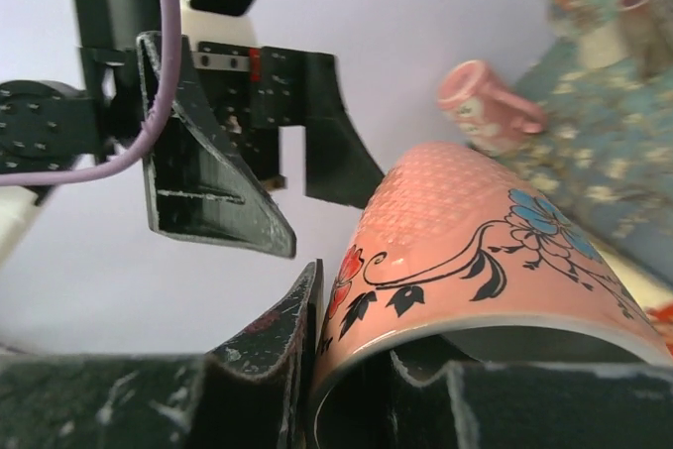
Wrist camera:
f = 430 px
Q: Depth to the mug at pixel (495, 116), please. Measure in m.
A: Looks like 0.574 meters.
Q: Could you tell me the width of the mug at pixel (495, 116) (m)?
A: 0.082 meters, roughly.
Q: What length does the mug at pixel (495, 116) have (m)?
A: Somewhere around 0.140 meters.
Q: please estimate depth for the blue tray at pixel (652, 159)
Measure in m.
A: That's 0.439 meters.
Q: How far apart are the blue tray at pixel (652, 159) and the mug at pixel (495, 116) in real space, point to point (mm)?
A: I'd say 196 millimeters.
